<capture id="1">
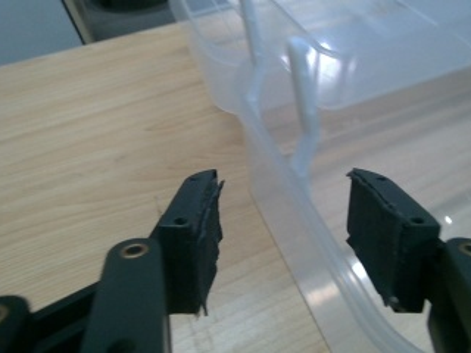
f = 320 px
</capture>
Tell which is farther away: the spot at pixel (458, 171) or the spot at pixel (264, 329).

The spot at pixel (458, 171).

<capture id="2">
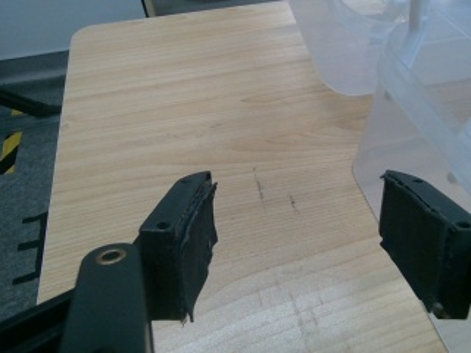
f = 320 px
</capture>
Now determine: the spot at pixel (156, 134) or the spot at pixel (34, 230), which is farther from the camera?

The spot at pixel (34, 230).

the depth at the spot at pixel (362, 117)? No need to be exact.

28 cm.

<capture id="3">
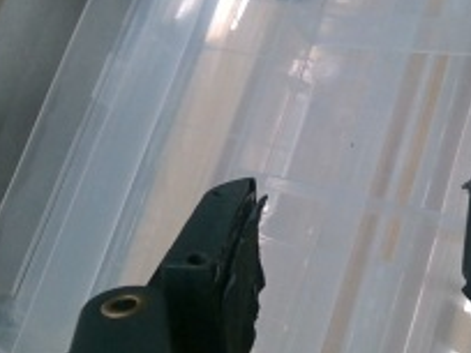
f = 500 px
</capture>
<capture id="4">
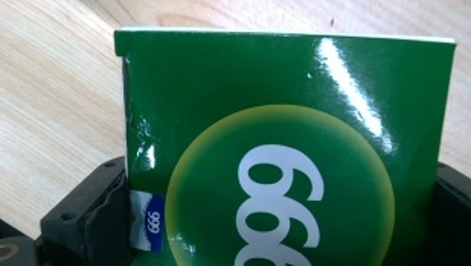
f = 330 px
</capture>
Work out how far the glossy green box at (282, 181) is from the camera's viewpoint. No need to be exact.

8 cm.

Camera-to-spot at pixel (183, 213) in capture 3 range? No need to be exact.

44 cm.

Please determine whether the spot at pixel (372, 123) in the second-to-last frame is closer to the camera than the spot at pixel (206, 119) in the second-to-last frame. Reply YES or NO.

YES.

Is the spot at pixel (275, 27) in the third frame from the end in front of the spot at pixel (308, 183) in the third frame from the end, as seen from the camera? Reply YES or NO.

NO.

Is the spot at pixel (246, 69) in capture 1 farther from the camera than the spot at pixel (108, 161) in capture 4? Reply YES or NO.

YES.

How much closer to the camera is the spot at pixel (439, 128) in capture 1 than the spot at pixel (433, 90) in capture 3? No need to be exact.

6 cm.

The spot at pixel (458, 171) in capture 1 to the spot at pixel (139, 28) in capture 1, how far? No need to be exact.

163 cm.

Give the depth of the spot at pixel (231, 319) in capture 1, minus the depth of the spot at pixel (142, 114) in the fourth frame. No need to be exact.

13 cm.

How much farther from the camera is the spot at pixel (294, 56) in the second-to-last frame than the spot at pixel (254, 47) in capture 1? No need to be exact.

25 cm.

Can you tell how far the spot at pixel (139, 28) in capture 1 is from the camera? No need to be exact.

157 cm.

